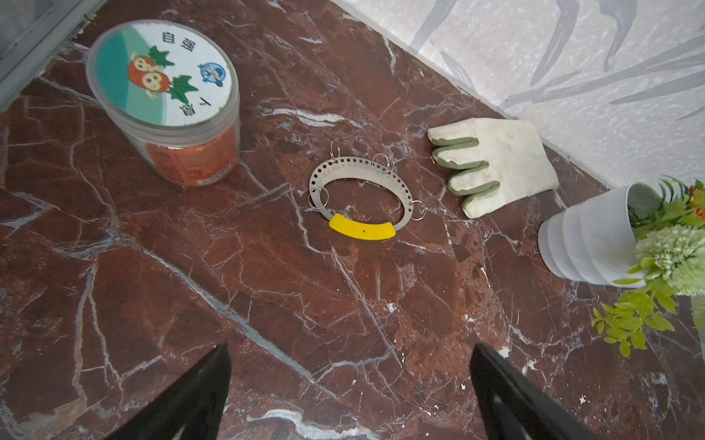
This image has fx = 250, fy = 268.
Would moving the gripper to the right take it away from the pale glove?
No
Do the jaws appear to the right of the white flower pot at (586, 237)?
No
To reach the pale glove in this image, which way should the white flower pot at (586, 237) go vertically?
Up
